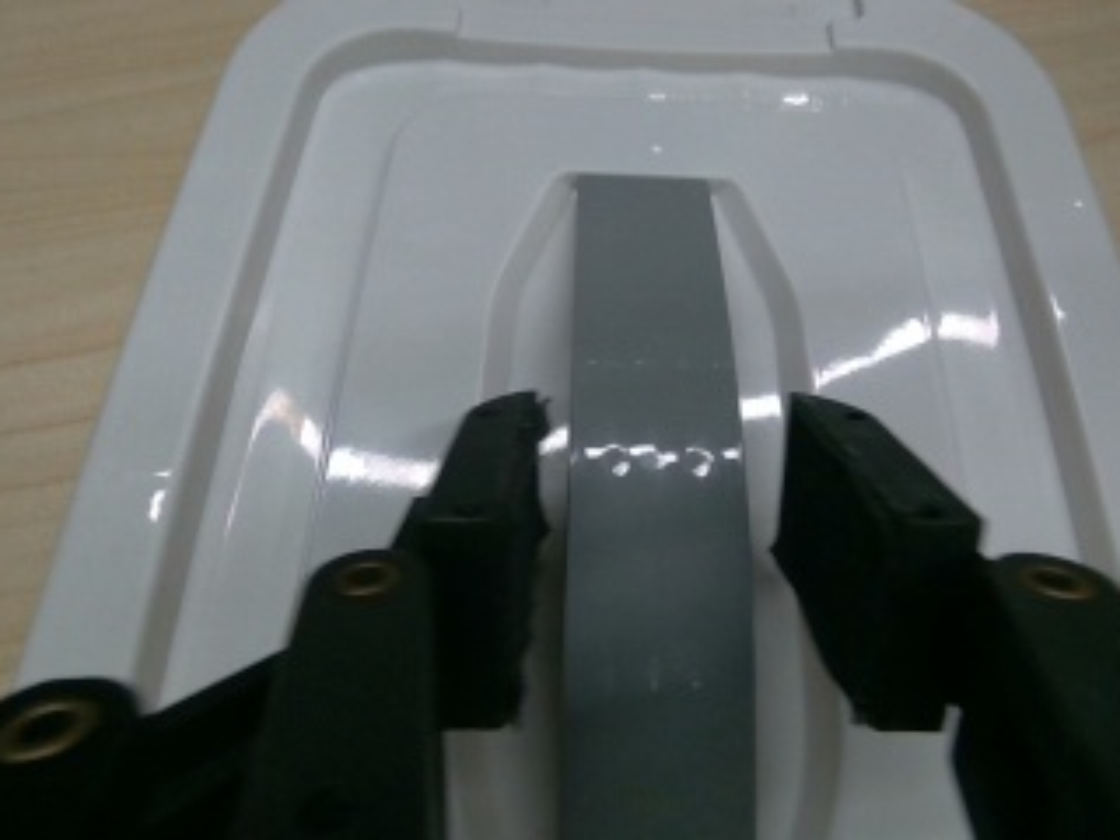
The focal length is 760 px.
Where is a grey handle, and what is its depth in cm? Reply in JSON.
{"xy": [652, 509], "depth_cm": 9.1}
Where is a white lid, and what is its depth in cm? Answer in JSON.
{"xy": [292, 316], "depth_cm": 13.9}
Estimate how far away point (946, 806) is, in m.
0.09
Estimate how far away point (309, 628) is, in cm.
6.2
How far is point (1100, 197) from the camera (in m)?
0.16
